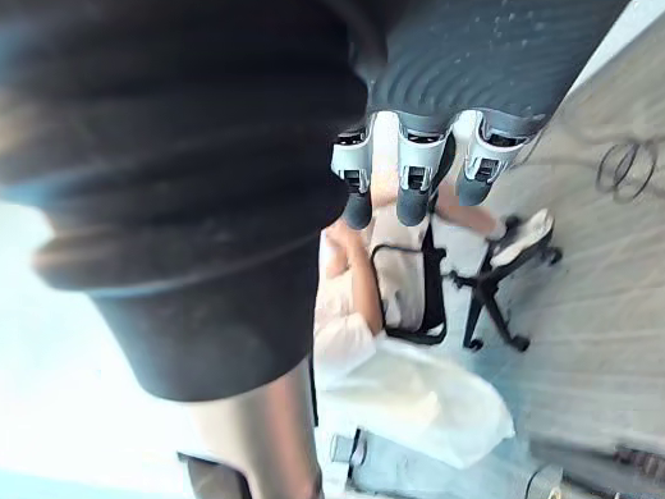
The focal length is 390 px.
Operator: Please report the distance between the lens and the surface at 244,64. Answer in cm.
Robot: 5.1 centimeters
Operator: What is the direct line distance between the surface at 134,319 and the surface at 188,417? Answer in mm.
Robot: 21 millimeters
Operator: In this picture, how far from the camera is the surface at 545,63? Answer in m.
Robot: 0.075 meters
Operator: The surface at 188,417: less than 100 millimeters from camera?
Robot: Yep
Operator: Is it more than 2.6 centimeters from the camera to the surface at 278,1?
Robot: Yep
